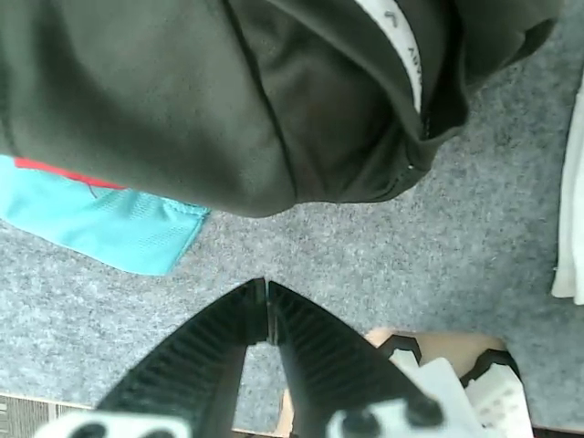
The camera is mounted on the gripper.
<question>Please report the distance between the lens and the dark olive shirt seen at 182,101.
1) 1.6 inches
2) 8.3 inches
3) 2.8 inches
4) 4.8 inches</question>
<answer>4) 4.8 inches</answer>
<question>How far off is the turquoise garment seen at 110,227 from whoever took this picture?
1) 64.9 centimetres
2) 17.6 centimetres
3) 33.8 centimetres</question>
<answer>2) 17.6 centimetres</answer>
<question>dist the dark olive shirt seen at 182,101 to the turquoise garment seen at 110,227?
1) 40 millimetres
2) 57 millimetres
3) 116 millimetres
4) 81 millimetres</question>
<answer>4) 81 millimetres</answer>
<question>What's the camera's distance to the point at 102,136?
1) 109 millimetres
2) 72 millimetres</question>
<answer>1) 109 millimetres</answer>
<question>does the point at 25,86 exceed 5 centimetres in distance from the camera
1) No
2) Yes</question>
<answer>2) Yes</answer>
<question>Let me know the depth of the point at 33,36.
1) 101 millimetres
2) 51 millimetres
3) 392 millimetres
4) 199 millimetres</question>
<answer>1) 101 millimetres</answer>
